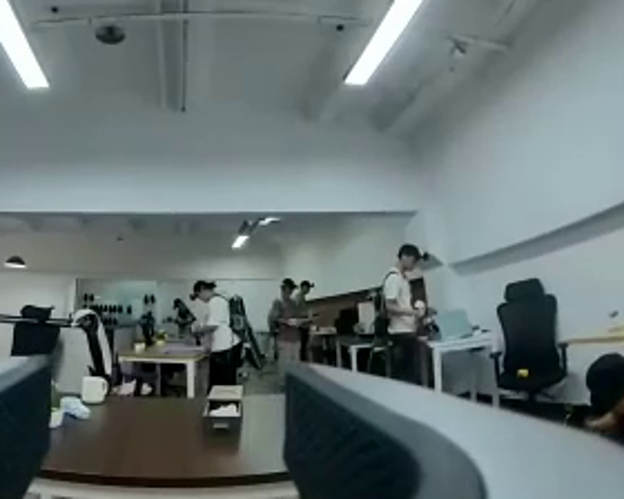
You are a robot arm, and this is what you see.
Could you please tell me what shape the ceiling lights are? The ceiling lights are long, straight and narrow.
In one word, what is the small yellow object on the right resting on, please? Chair
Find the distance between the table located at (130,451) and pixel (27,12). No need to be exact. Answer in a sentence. In the real scene, the table located at (130,451) and pixel (27,12) are separated by 3.3 metres, point to point.
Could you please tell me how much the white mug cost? Sorry, I can't tell its price.
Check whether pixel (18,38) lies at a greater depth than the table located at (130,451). yes
